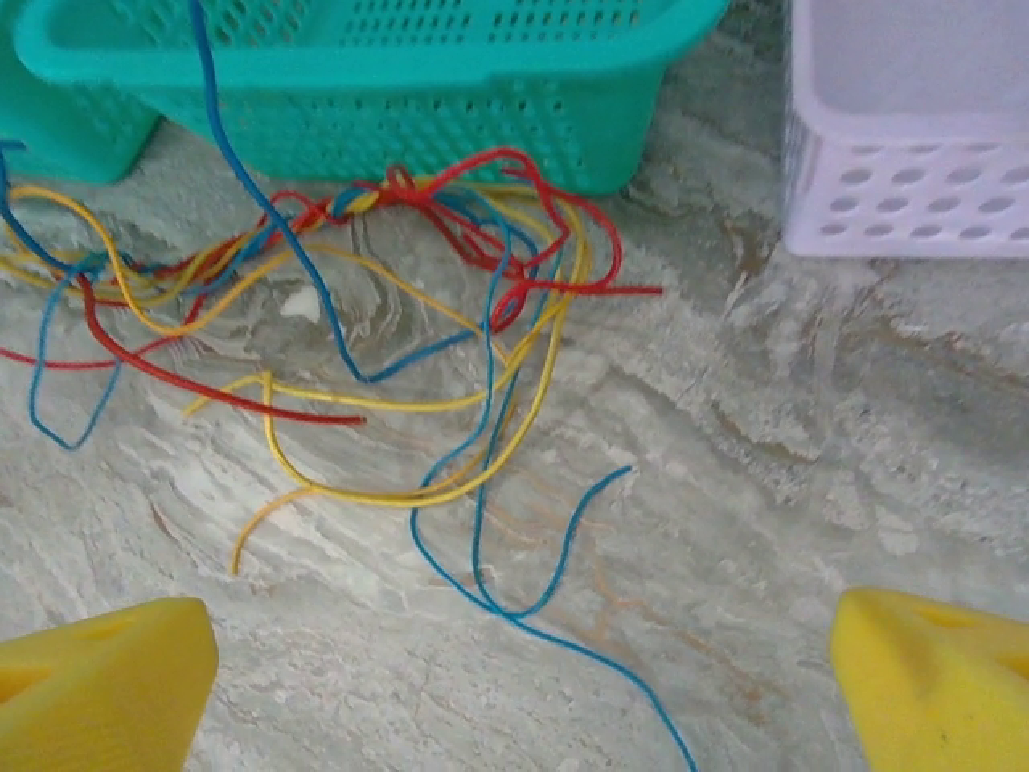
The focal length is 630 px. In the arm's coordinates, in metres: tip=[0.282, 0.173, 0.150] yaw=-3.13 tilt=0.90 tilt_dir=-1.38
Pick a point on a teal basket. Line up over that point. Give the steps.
Teal basket: pixel (341, 89)
Spot straight below the gripper: (612, 655)
Gap right in the picture: about -0.060 m
Gap up in the picture: about 0.161 m
Picture right, in the arm's axes = (cos(yaw), sin(yaw)) = (cos(-3.13), sin(-3.13)) = (-1.000, -0.012)
Picture up, in the arm's axes = (-sin(yaw), cos(yaw)) = (0.012, -1.000)
Move = gap right * picture right + gap up * picture up = -0.060 * (-1.000, -0.012) + 0.161 * (0.012, -1.000) = (0.062, -0.160) m
New position = tip + move = (0.282, 0.173) + (0.062, -0.160) = (0.344, 0.013) m
Distance to move = sqrt(0.062^2 + (-0.160)^2) = 0.172 m
Lined up before moving (within 0.02 m)? 0.172 >= 0.02, so no
